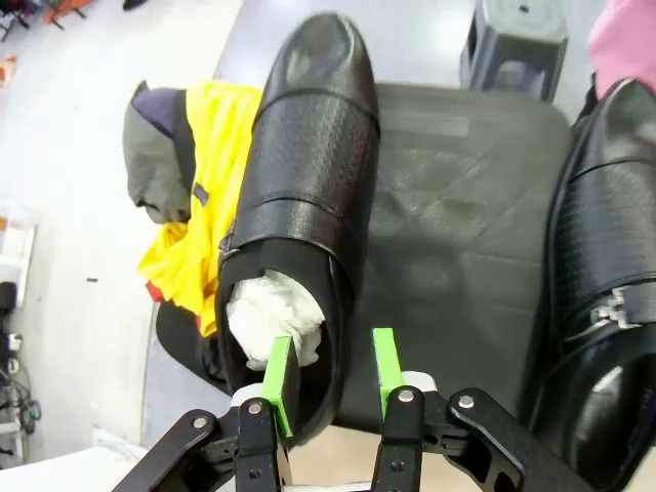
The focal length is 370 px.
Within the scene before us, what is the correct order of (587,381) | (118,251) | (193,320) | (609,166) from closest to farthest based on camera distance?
(587,381), (609,166), (193,320), (118,251)

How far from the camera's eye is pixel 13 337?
1595mm

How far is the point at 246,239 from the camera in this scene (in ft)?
0.592

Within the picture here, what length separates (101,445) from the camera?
4.481 ft

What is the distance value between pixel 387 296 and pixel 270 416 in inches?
6.39

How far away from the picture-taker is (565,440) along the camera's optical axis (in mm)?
155

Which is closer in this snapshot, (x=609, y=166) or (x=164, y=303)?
(x=609, y=166)

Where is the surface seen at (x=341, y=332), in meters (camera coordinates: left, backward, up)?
(-0.006, -0.185, -0.040)

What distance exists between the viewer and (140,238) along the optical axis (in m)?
1.488

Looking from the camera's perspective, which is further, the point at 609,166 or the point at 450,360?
the point at 450,360

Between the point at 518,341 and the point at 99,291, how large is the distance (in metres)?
1.760

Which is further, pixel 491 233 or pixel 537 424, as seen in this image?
pixel 491 233

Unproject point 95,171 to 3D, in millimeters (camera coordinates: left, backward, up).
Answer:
(1219, -1639, 419)

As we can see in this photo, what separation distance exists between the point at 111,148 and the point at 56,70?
1.263 meters

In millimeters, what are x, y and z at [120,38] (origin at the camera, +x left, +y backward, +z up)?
(1339, -1827, 1364)

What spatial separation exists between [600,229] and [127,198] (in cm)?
177.8

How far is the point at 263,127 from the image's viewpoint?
0.216 m

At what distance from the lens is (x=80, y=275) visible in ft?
5.102

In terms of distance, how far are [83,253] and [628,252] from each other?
6.499ft

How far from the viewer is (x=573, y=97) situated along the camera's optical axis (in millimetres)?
1149

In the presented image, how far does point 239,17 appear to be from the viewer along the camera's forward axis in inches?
63.16

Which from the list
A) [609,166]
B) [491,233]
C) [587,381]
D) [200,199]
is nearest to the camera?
[587,381]

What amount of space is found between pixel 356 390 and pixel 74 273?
6.067ft
